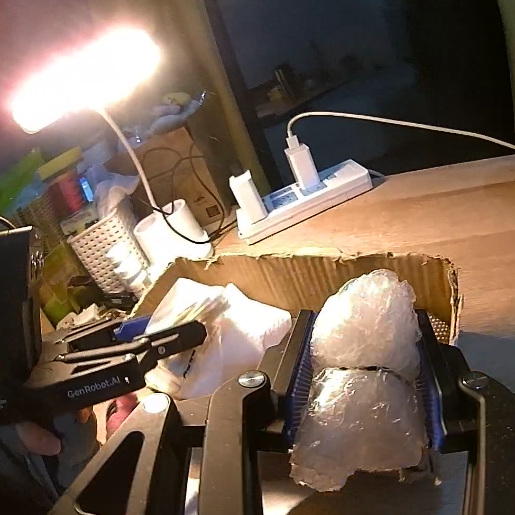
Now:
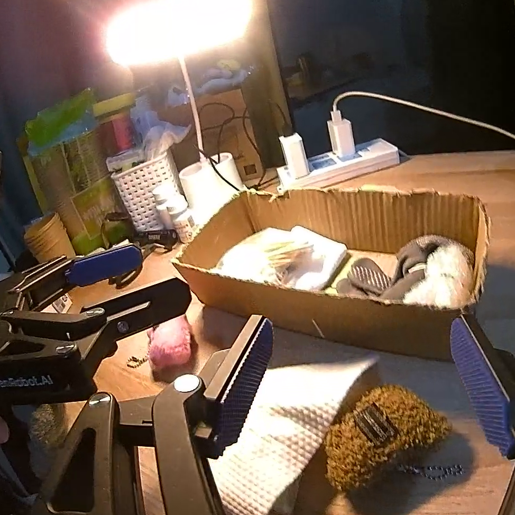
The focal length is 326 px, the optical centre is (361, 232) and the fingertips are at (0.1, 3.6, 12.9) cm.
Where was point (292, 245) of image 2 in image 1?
[223, 320]
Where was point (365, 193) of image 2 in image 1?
[302, 259]
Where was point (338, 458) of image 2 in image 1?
out of view
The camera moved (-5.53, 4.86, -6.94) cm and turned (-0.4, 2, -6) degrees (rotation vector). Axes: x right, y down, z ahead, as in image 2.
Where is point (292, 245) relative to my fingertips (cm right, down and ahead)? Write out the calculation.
Same point in image 1: (223, 320)
Lens distortion: too large to triangulate
Depth ≈ 30.1 cm
Right of the camera = (x - centre x) × depth / focal length = (292 - 361) × 30.1 / 326 = -6.4 cm
Down from the camera = (y - centre y) × depth / focal length = (245 - 232) × 30.1 / 326 = 1.2 cm
Offset = (right, down, depth) - fingertips = (-6.4, 1.2, 30.1) - (0.1, 3.6, 12.9) = (-6.5, -2.4, 17.2) cm
Would closing now pinch that exact spot? no
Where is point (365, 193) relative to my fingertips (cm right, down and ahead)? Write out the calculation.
Same point in image 1: (302, 259)
Lens distortion: small
Without the rotation = (302, 259) rotated by (0.4, -2, 6) degrees = (288, 250)
Parallax in x = 288 - 365 = -77 px
Pixels from centre = 288 - 361 = -73 px
Depth = (focal length × move right - pixels from centre × move ahead) / parallax = (326 × (-5.53) - (-73) × (-6.94)) / (-77) = (-1802.78 - 506.62) / (-77) = -2309.4 / (-77) = 30.0 cm
Right of the camera = (x - centre x) × depth / focal length = (365 - 361) × 30.0 / 326 = 0.4 cm
Down from the camera = (y - centre y) × depth / focal length = (193 - 232) × 30.0 / 326 = -3.6 cm
Offset = (right, down, depth) - fingertips = (0.4, -3.6, 30.0) - (0.1, 3.6, 12.9) = (0.3, -7.2, 17.1) cm
Would closing now pinch that exact spot? no
